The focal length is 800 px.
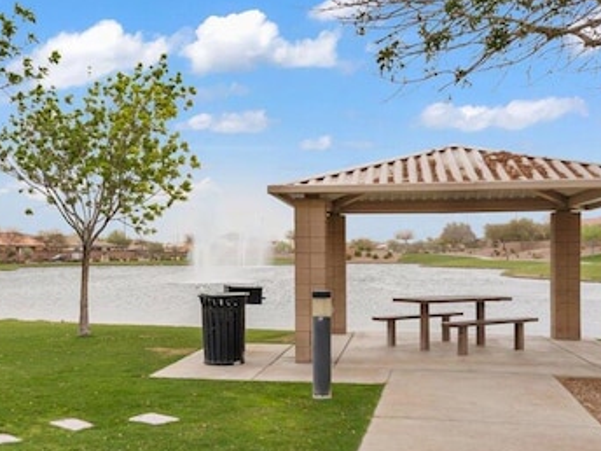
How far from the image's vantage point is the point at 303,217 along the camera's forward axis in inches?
469

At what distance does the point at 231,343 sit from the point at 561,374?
444 cm

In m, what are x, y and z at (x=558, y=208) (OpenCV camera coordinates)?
(4.67, -0.29, 15.50)

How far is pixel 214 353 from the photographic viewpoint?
11495 millimetres

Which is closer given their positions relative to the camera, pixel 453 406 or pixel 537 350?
pixel 453 406

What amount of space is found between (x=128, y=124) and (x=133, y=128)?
165 mm

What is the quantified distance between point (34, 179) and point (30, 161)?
517 mm

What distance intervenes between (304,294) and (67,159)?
21.6 feet

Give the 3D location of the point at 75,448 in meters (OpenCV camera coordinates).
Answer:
(-1.83, 1.83, 6.38)

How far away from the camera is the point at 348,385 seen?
10002 mm

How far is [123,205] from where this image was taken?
1643 centimetres

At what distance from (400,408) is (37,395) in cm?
404

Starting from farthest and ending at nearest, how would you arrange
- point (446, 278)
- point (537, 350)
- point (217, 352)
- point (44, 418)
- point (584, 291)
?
point (446, 278) → point (584, 291) → point (537, 350) → point (217, 352) → point (44, 418)

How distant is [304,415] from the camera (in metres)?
8.03

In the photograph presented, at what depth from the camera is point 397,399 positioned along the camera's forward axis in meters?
9.03

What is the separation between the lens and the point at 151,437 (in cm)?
679

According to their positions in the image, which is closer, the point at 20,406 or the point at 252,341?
the point at 20,406

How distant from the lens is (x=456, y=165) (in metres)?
12.7

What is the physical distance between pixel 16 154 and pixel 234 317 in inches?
275

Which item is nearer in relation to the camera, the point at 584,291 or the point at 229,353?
the point at 229,353

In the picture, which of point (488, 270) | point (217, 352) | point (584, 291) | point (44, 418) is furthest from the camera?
point (488, 270)

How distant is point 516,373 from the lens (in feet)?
36.7

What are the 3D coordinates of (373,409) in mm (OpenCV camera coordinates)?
(736, 1903, 8408)
